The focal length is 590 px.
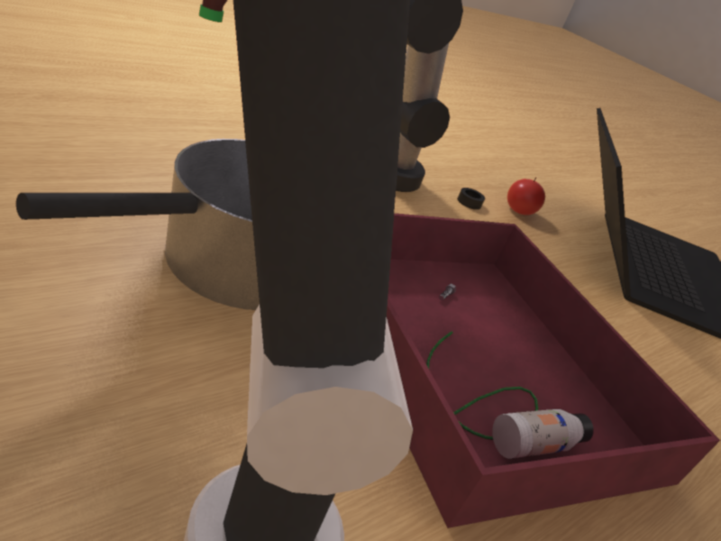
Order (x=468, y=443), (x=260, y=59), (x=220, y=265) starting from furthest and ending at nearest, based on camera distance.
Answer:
(x=220, y=265)
(x=468, y=443)
(x=260, y=59)

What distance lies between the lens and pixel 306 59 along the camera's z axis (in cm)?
20.4

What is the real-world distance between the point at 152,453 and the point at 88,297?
8.04 inches

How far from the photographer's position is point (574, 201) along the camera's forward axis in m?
1.271

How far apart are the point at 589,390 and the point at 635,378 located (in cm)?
6.0

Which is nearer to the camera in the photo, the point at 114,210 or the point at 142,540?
the point at 142,540

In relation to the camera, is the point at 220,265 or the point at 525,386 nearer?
the point at 220,265

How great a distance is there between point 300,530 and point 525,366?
428 mm

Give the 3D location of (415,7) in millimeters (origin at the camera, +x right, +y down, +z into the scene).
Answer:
(65, -314, 704)

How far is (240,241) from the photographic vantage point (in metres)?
0.606

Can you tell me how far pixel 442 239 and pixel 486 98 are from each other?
107.6 cm

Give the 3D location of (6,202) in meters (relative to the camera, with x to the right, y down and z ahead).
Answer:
(-0.413, -0.079, 0.686)

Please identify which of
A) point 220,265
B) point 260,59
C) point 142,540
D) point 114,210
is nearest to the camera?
point 260,59

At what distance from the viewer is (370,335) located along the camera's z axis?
0.293 metres

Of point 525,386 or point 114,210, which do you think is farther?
point 525,386

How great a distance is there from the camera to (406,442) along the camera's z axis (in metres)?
0.310

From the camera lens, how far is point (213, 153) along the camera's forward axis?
727 mm

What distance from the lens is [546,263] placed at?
817mm

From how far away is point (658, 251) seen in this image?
45.16 inches

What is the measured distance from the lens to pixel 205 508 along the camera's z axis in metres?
0.417

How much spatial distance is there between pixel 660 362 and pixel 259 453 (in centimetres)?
71.5

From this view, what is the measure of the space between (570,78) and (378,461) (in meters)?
2.528

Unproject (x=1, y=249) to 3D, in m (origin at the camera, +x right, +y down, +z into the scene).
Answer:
(-0.378, -0.022, 0.620)
